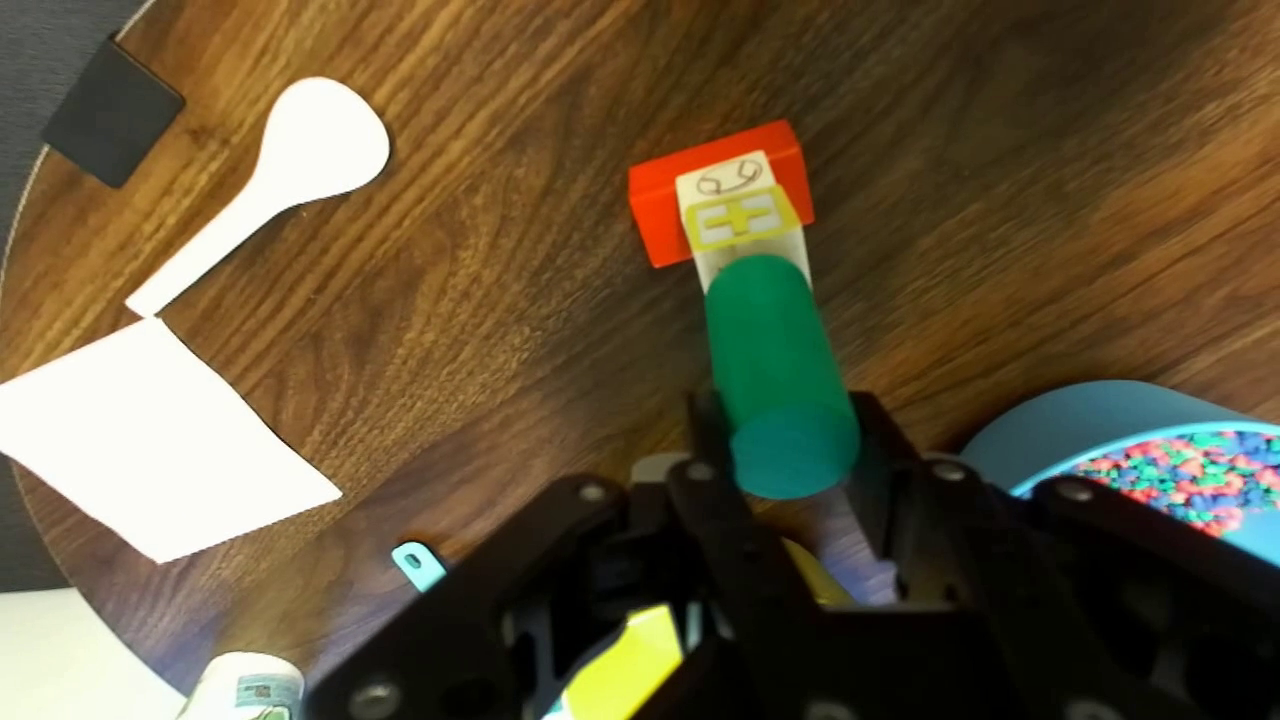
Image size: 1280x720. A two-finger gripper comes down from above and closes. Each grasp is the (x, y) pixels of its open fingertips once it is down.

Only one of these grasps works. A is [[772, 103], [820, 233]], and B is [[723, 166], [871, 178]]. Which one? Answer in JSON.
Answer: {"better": "A", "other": "slips"}

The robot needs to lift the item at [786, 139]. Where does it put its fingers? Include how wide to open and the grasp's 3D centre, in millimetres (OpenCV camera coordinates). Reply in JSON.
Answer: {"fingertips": [[631, 246], [847, 169]], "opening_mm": 68, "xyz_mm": [28, -47, 222]}

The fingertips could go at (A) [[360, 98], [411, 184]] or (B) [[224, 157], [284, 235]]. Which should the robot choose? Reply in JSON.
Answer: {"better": "B", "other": "finger_hits_object"}

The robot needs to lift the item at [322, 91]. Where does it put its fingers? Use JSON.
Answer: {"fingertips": [[220, 139], [312, 231]]}

